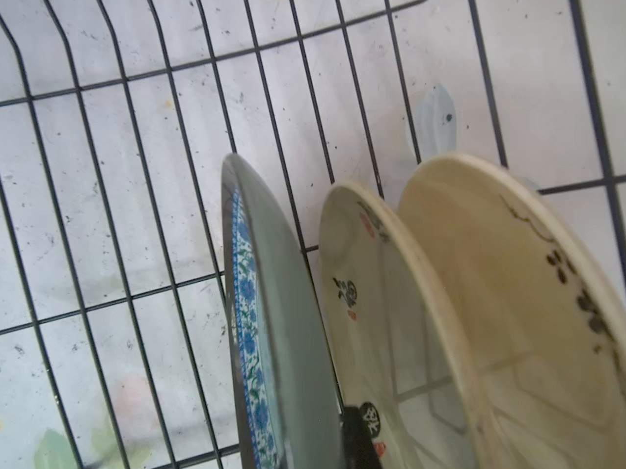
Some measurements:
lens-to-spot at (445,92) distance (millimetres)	216
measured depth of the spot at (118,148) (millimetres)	215
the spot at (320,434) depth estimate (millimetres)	70
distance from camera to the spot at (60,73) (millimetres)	214
